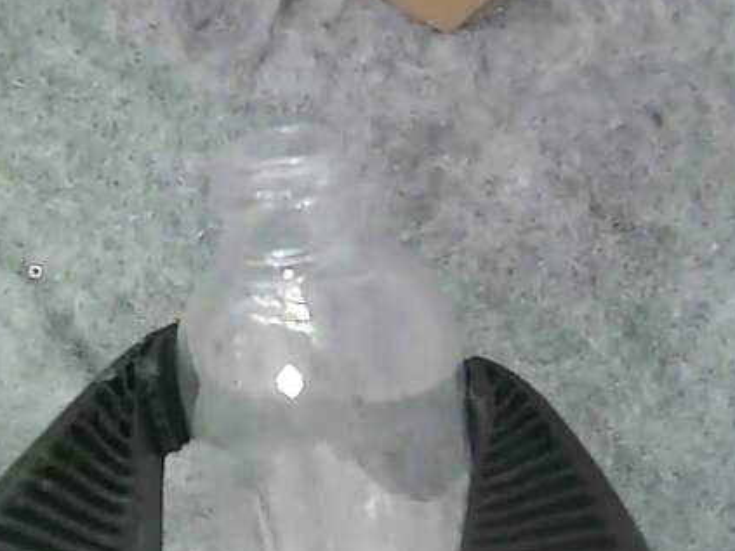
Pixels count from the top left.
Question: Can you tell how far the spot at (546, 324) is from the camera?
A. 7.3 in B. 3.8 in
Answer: A.

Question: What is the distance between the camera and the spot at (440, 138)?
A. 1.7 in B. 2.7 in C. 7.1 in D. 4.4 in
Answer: C.

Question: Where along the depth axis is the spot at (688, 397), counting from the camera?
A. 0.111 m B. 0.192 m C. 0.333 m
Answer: B.

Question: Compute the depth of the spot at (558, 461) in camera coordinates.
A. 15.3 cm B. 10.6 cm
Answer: B.

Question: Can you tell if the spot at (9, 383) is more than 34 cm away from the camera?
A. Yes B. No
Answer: B.

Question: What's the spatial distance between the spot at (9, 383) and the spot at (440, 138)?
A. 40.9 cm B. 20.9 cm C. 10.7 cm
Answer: C.

